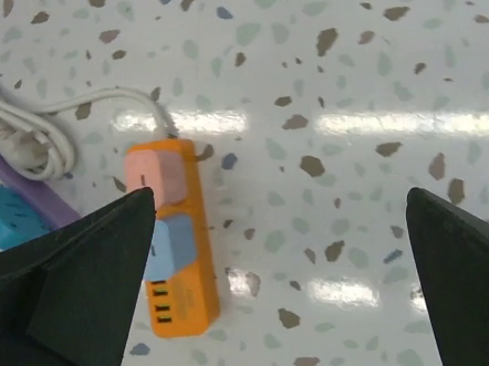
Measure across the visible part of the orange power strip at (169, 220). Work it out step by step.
Actual size ≈ 15.9 cm
Edges: (157, 140), (188, 337)
Size in pixels = sqrt((188 - 157)^2 + (337 - 140)^2) = 199 px
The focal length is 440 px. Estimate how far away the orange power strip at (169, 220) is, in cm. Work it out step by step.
Depth = focal length * actual size / size in pixels = 440 * 15.9 / 199 = 35.2 cm
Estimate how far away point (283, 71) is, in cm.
36.2
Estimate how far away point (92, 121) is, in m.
0.398
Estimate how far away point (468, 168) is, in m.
0.331
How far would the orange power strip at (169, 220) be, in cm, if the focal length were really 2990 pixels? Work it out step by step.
Depth = focal length * actual size / size in pixels = 2990 * 15.9 / 199 = 238.9 cm
